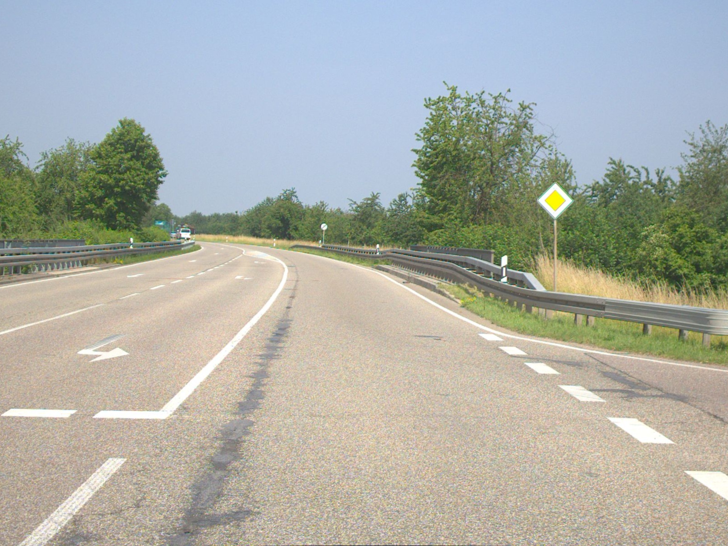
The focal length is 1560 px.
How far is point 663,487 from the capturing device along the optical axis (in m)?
9.23

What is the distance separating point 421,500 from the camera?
338 inches

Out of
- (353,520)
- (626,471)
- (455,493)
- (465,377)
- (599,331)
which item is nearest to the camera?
(353,520)

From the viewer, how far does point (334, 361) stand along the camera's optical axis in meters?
17.0

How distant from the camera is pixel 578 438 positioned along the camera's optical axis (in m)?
11.2

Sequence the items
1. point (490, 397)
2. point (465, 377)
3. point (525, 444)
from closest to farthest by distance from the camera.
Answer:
point (525, 444)
point (490, 397)
point (465, 377)

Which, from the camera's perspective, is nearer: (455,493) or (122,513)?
(122,513)

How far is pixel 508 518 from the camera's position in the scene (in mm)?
8113

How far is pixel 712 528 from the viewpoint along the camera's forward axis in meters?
8.02

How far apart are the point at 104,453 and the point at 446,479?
89.3 inches

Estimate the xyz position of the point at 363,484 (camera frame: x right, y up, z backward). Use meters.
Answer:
(0.00, -1.23, -9.10)

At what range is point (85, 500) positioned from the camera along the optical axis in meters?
8.41

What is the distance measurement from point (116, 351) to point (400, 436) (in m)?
7.12

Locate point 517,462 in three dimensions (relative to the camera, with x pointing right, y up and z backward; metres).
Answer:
(0.99, -1.21, -10.05)

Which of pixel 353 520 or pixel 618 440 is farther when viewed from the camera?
pixel 618 440

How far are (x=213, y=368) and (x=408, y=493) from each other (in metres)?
7.41

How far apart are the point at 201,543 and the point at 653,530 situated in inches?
89.0

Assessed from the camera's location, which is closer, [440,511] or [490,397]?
[440,511]

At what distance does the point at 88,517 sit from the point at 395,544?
169 centimetres

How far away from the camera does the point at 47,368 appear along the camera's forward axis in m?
15.6

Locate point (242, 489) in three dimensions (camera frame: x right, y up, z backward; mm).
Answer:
(-692, -1225, -8881)

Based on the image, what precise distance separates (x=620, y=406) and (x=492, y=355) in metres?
4.76

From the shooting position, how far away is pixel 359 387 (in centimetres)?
1428
